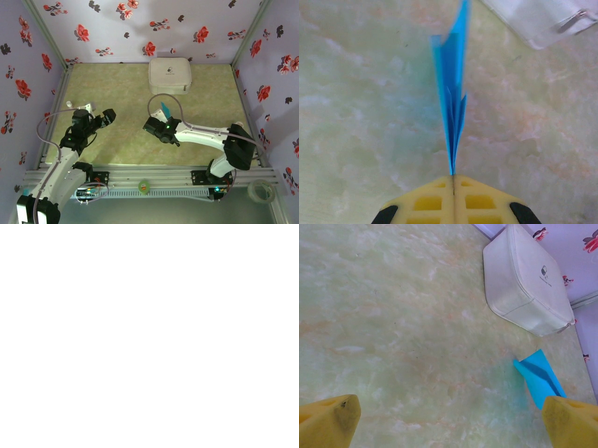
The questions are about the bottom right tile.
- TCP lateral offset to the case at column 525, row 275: 6.2 inches to the right.
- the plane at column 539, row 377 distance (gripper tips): 11.9 inches.
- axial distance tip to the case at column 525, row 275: 13.3 inches.
